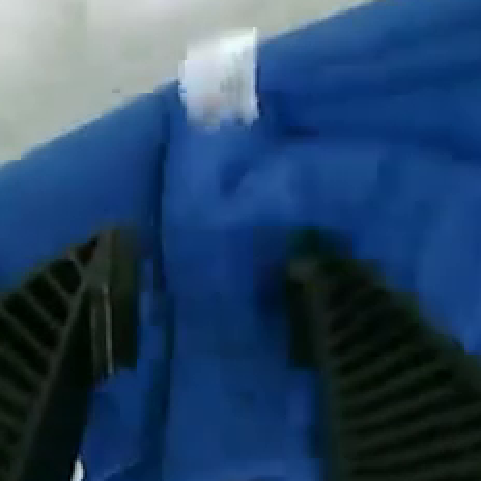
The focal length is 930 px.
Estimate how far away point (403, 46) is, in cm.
13.8
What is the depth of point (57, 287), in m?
0.12
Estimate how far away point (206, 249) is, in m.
0.14
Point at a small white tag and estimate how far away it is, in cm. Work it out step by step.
Location: (216, 83)
Edges: (181, 78), (256, 78)
Size in pixels = 256 - 181 = 75 px
True size ~ 1.1 cm
Distance = focal length * true size / size in pixels = 930 * 1.1 / 75 = 13.6 cm
